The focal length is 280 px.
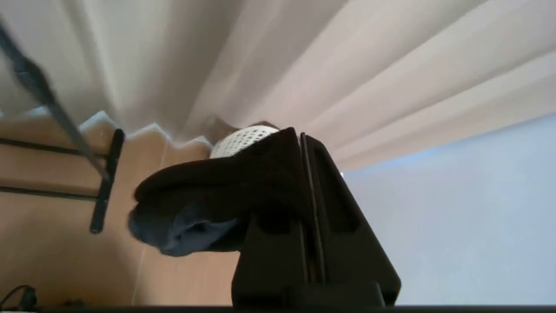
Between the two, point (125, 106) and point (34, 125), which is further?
point (34, 125)

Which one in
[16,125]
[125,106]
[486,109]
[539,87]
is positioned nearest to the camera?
[539,87]

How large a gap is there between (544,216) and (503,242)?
0.107m

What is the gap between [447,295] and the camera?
808 mm

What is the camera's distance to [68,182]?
1.039 meters

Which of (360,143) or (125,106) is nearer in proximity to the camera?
(125,106)

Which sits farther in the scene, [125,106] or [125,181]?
[125,181]

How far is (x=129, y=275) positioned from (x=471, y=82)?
1216 millimetres

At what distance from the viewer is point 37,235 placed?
960 mm

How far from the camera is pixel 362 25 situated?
485mm

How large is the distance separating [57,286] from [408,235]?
1204 millimetres

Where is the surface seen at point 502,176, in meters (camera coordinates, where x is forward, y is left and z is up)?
(0.744, -0.594, -0.057)

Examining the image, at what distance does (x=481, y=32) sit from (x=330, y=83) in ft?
0.987

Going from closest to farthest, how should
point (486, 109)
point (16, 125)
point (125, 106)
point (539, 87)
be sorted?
point (539, 87), point (486, 109), point (125, 106), point (16, 125)

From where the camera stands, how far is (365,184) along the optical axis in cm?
122.9

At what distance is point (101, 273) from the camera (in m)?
1.003

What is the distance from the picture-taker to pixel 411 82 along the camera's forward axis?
2.097 feet

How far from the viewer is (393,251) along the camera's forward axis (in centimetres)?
101.6

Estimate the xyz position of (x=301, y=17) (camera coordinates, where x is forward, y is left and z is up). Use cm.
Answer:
(48.7, -4.0, 23.5)

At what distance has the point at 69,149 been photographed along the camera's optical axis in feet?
3.509

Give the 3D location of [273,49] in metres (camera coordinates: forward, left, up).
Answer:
(0.579, 0.009, 0.215)

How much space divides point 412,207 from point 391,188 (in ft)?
0.403

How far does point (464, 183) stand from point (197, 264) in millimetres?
997
